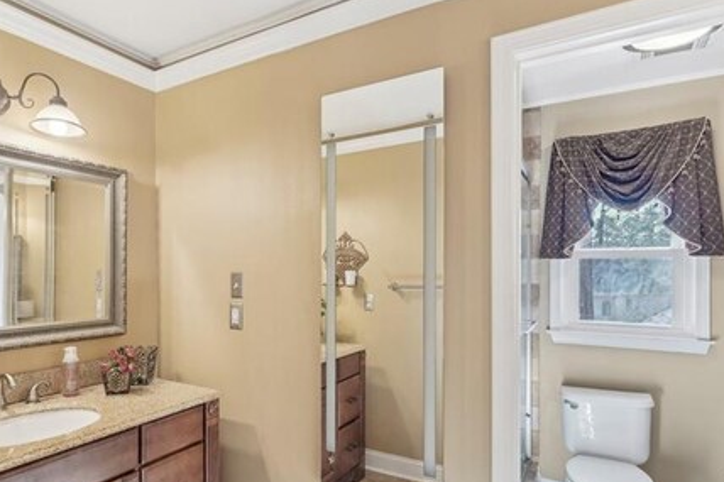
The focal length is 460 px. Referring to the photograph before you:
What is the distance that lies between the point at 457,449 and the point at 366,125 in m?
1.24

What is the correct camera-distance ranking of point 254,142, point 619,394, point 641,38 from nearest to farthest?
1. point 641,38
2. point 254,142
3. point 619,394

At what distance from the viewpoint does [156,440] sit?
155 centimetres

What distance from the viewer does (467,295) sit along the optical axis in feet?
5.40

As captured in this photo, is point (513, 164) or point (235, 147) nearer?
point (513, 164)

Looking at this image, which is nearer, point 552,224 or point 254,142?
point 254,142

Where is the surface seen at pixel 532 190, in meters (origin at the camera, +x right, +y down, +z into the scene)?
(1.02, -0.30, 3.02)

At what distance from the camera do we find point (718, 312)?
106 inches

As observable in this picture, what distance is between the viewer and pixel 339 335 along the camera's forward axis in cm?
185

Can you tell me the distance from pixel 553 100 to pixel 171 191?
223 centimetres

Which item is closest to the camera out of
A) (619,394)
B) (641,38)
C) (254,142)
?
(641,38)

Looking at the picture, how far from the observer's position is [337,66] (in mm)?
1912

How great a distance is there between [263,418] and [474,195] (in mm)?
1296

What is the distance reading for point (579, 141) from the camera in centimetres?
294

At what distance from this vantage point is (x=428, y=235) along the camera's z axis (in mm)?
1709

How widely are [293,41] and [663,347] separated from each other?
2495mm

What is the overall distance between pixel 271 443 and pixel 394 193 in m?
1.21

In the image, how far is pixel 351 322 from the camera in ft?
6.01

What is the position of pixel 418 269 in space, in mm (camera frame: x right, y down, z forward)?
(196, 110, 1718)

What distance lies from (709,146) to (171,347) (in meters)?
2.99

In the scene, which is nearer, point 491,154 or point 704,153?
point 491,154

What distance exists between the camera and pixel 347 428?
1821 mm

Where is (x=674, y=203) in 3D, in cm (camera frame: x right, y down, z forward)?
(162, -18, 271)
